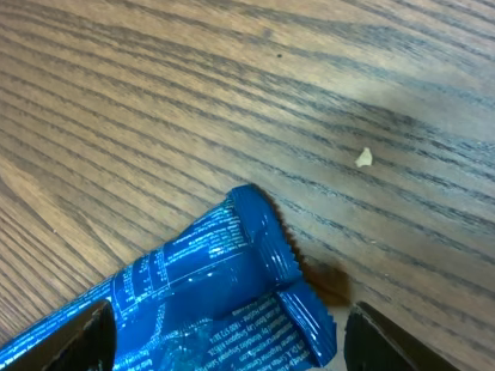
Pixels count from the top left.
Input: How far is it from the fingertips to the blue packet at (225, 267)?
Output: Around 3.1 cm, I'd say.
